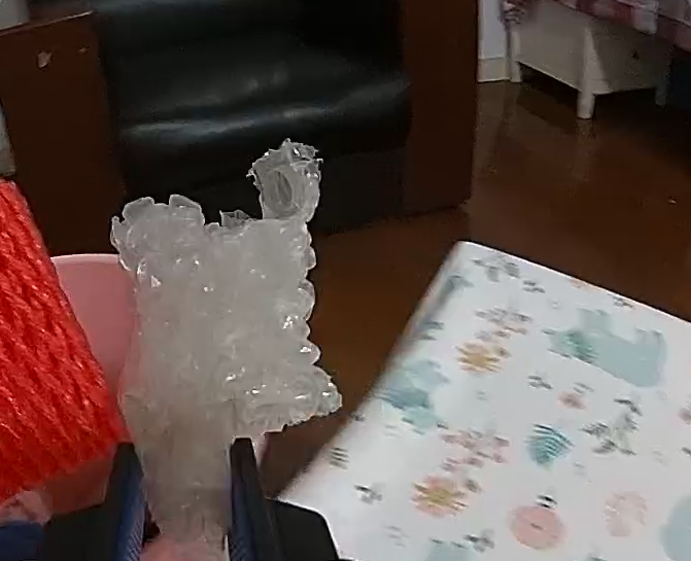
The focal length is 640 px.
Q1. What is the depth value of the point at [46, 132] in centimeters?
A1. 92

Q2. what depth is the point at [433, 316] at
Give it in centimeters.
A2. 33

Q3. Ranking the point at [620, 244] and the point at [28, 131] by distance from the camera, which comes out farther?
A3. point at [620, 244]

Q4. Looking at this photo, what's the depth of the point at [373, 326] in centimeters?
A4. 108

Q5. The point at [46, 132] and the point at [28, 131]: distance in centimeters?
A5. 3

